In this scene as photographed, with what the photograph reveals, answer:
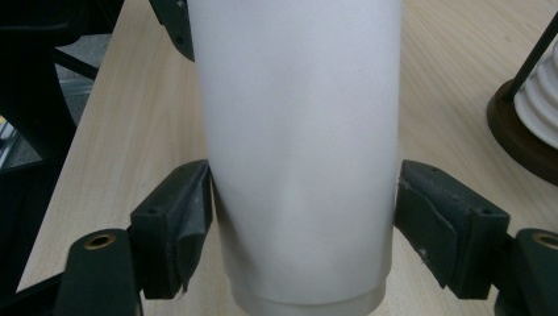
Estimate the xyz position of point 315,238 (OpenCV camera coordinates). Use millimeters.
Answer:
(8, 19, 66)

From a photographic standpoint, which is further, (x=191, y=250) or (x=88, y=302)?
(x=191, y=250)

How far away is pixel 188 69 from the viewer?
25.2cm

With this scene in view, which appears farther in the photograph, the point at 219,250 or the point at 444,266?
the point at 219,250

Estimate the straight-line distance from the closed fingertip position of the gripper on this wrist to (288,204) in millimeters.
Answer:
49

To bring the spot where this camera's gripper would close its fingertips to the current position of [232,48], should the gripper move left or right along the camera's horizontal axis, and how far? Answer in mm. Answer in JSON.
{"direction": "left", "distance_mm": 18}

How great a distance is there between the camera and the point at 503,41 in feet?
0.889

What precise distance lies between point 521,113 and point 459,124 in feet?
0.116

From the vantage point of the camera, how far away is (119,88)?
0.794 ft

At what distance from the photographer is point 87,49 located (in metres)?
1.423

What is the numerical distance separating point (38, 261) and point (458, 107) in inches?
11.65

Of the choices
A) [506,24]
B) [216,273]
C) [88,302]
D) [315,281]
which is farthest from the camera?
[506,24]

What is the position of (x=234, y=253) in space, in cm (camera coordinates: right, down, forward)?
(-1.1, 2.5, 7.5)

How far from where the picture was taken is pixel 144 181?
187 mm

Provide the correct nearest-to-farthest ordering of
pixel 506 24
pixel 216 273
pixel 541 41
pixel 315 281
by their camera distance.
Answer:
pixel 315 281 < pixel 216 273 < pixel 541 41 < pixel 506 24

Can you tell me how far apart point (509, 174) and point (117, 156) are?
0.264m

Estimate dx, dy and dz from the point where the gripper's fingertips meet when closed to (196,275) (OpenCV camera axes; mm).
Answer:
(-52, 56, 39)

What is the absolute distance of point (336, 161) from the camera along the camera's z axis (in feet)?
0.201

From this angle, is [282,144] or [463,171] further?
[463,171]

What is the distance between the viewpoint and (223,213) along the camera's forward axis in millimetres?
75

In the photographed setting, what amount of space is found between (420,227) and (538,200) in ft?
0.510

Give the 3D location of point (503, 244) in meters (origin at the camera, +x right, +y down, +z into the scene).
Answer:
(0.049, 0.019, 0.062)

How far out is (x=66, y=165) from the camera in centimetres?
19.6

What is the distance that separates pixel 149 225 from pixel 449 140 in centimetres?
20.7

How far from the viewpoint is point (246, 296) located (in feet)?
0.250

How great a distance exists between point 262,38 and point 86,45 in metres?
1.787

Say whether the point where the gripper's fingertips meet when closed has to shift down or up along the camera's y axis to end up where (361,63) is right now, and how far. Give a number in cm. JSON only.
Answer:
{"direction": "up", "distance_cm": 2.6}
